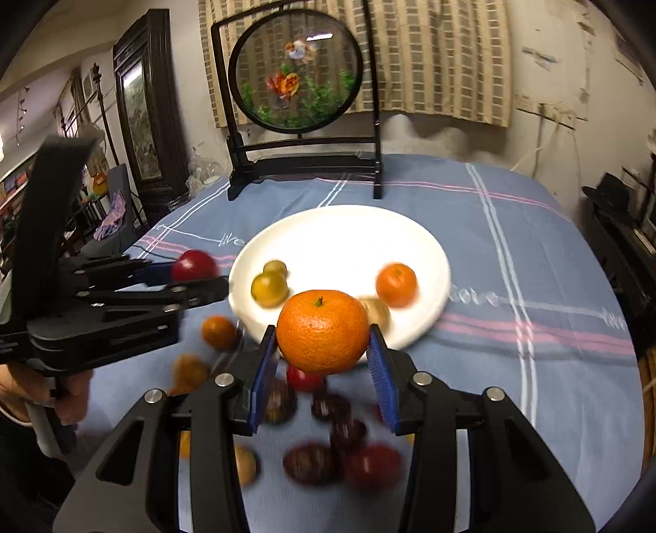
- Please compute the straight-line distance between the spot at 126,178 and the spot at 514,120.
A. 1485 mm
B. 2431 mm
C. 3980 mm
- B
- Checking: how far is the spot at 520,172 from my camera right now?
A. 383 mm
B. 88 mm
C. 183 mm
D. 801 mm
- D
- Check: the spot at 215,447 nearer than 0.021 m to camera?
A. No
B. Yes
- A
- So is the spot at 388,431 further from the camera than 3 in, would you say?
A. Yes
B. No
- A
